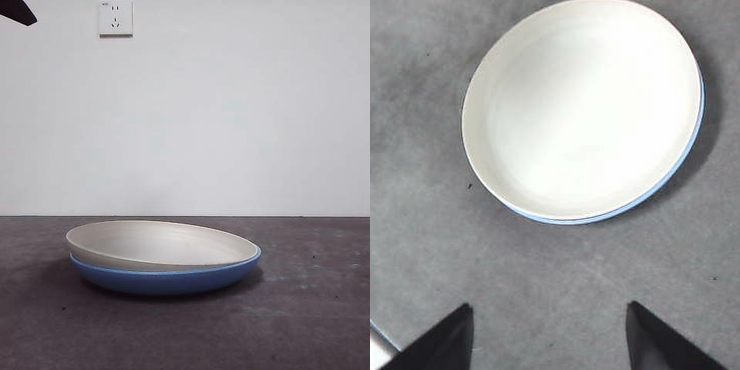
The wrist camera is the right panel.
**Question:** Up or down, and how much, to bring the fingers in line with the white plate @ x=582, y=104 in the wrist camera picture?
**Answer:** It's 1.2 centimetres up.

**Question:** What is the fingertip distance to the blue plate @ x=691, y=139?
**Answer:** 25.6 centimetres away.

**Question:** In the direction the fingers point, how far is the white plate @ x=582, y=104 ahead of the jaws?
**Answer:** About 31.1 centimetres.

